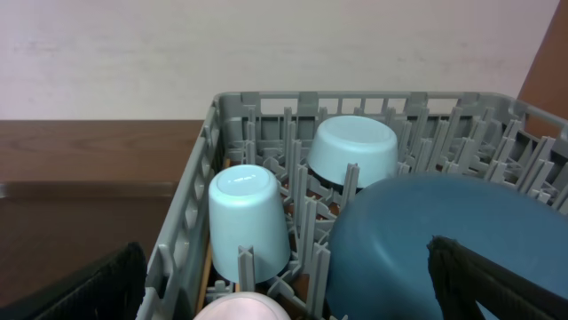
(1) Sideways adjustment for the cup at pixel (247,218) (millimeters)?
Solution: 27 left
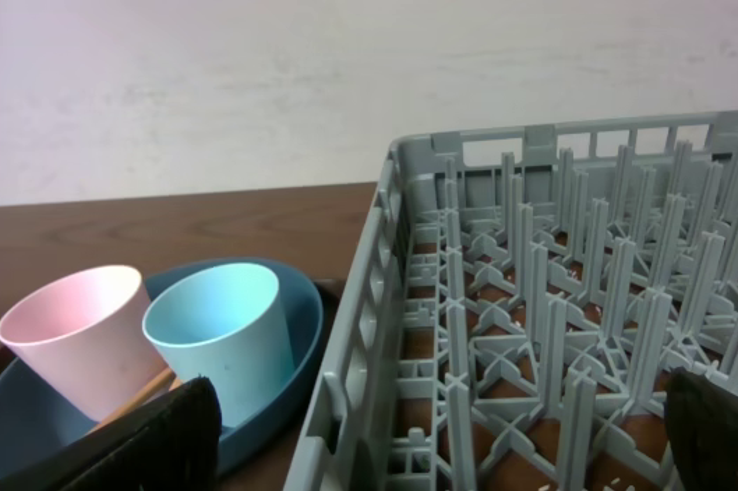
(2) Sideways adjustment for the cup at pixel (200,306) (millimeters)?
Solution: 150 left
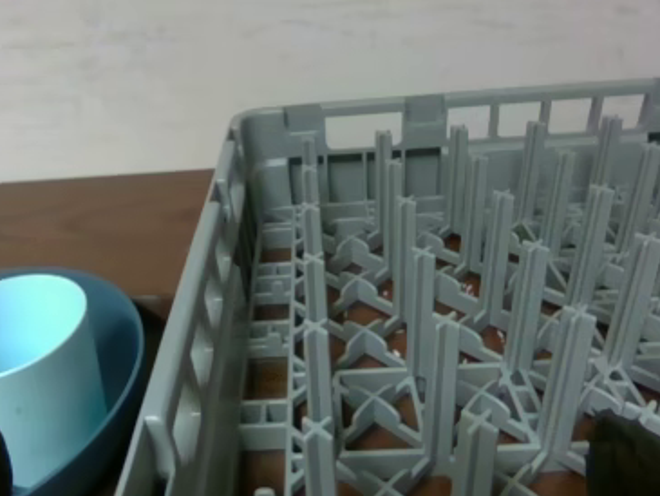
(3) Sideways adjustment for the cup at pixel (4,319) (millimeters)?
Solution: 142 left
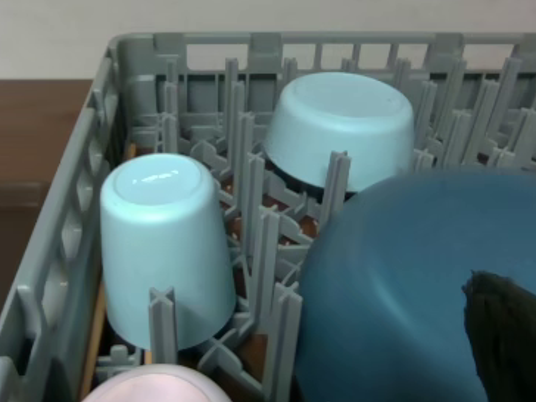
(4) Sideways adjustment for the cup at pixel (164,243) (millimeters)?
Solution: 27 left
